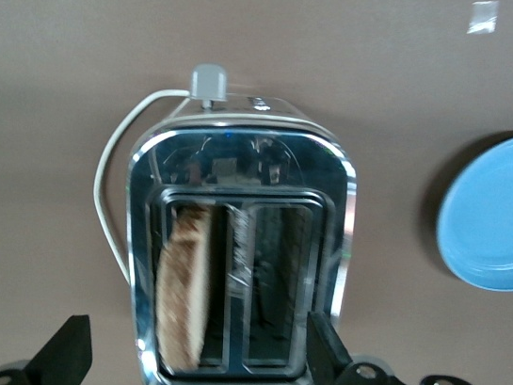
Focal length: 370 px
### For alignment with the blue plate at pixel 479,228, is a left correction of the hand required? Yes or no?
no

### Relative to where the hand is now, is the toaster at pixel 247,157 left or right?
For alignment with the toaster at pixel 247,157, the direction of travel is right.

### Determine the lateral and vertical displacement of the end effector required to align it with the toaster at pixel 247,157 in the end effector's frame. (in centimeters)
The alignment correction needed for the toaster at pixel 247,157 in the tool frame is 2.4 centimeters right and 7.2 centimeters up.

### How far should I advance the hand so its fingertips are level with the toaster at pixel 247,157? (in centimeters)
Only counting the approach direction, the toaster at pixel 247,157 is forward of the fingertip plane by 6.8 centimeters.

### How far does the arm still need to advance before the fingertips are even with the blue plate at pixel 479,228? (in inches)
The approach depth from the fingertips to the blue plate at pixel 479,228 is about 10.6 inches.

